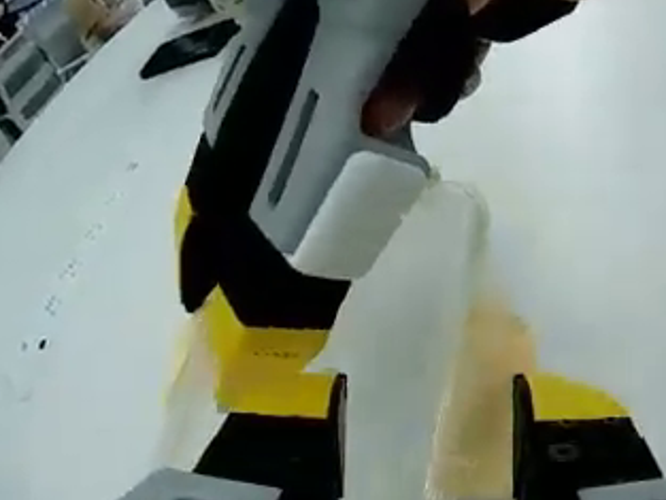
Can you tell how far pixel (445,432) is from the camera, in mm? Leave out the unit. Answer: 187
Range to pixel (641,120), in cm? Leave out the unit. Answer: 22.9
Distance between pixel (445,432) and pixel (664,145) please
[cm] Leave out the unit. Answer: 20.8
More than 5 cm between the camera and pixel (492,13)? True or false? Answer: True.
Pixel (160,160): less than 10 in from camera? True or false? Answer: False.
